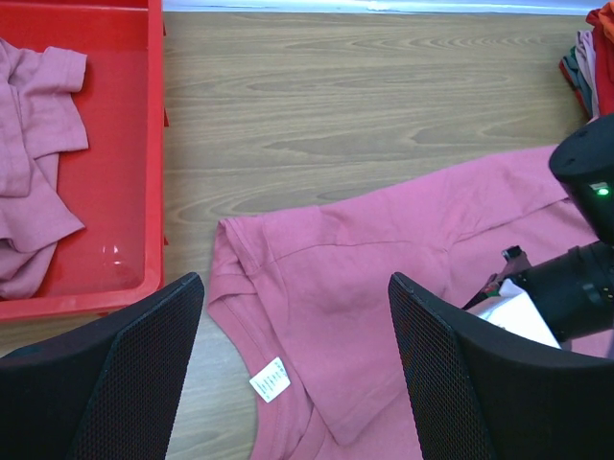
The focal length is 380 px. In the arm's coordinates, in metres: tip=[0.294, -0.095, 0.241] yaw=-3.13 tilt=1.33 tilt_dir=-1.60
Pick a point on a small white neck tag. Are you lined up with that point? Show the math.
Small white neck tag: at (271, 380)
Spot straight below the gripper: (265, 358)
Error right in the picture: about 0.007 m
Error up in the picture: about -0.019 m
Picture right, in the arm's axes = (cos(yaw), sin(yaw)) = (cos(-3.13), sin(-3.13)) = (-1.000, -0.012)
Picture up, in the arm's axes = (-sin(yaw), cos(yaw)) = (0.012, -1.000)
Move = error right * picture right + error up * picture up = 0.007 * (-1.000, -0.012) + (-0.019) * (0.012, -1.000) = (-0.007, 0.019) m
New position = tip + move = (0.294, -0.095) + (-0.007, 0.019) = (0.287, -0.076) m
Length of the move = sqrt((-0.007)^2 + 0.019^2) = 0.02025 m
Lined up (within 0.02 m)? 0.02025 >= 0.02, so no
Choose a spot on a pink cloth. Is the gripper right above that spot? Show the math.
Pink cloth: at (41, 125)
Spot straight below the gripper: (265, 358)
Error right in the picture: about -0.244 m
Error up in the picture: about 0.225 m
Picture right, in the arm's axes = (cos(yaw), sin(yaw)) = (cos(-3.13), sin(-3.13)) = (-1.000, -0.012)
Picture up, in the arm's axes = (-sin(yaw), cos(yaw)) = (0.012, -1.000)
Move = error right * picture right + error up * picture up = -0.244 * (-1.000, -0.012) + 0.225 * (0.012, -1.000) = (0.247, -0.222) m
New position = tip + move = (0.294, -0.095) + (0.247, -0.222) = (0.541, -0.317) m
Length of the move = sqrt(0.247^2 + (-0.222)^2) = 0.332 m
Lined up (within 0.02 m)? 0.332 >= 0.02, so no
